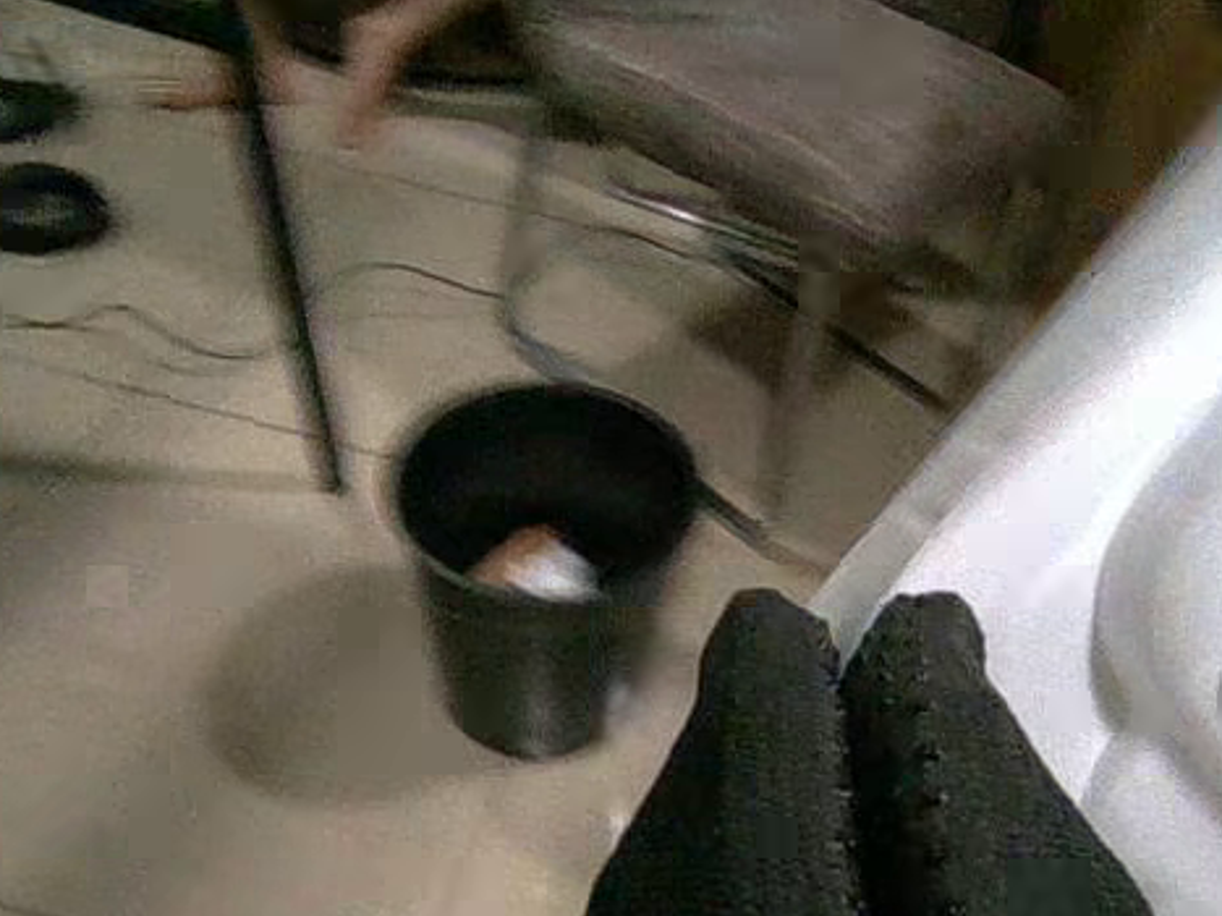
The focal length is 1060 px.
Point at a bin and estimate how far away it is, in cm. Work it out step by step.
Pixel: (545, 553)
Edges: (458, 726), (585, 388)
Apparent size = √((585 − 458)² + (726 − 388)²) = 361 px
Real size ≈ 31.8 cm
Depth = focal length × real size / apparent size = 1060 × 31.8 / 361 = 93.4 cm
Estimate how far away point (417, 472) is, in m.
0.870
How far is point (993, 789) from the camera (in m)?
0.065
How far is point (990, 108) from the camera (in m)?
1.009
